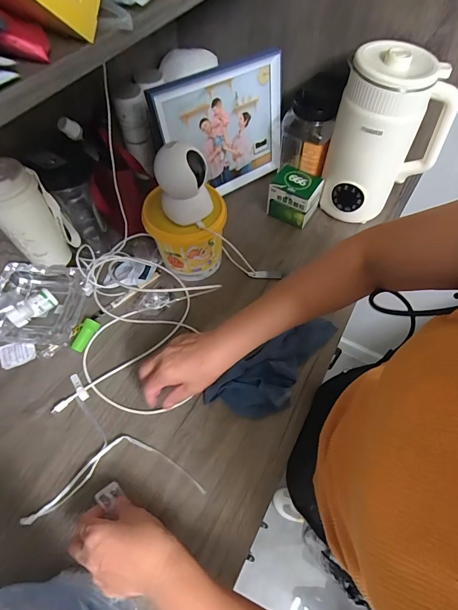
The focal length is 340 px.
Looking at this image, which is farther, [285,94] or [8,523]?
[285,94]

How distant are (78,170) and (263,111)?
0.39m

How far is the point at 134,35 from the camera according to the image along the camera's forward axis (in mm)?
323

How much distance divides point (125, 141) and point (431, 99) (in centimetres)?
56.0

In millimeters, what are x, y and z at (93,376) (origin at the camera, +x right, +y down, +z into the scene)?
(-209, 113, 543)

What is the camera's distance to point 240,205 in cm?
73.8

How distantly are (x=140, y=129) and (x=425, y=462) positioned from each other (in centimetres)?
74.3

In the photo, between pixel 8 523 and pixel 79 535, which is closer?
pixel 79 535

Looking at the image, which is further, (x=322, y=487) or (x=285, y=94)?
(x=285, y=94)

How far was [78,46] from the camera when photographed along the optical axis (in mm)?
297

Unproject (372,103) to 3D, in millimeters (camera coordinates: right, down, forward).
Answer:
(224, -310, 517)

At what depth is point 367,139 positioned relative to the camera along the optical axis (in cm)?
55.8

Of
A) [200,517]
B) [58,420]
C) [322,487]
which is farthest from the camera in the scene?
[58,420]

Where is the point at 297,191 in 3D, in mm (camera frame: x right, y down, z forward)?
(138, -221, 661)

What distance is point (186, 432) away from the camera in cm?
49.3

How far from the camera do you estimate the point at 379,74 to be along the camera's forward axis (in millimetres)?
496

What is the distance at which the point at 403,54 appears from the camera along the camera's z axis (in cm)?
51.3

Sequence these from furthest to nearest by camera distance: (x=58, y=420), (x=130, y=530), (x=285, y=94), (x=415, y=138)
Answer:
(x=285, y=94) → (x=415, y=138) → (x=58, y=420) → (x=130, y=530)

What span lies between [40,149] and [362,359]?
136.8 centimetres

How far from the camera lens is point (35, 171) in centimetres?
53.6

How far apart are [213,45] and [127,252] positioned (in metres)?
0.47

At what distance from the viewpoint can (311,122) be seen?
0.65 m

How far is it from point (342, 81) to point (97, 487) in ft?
2.54
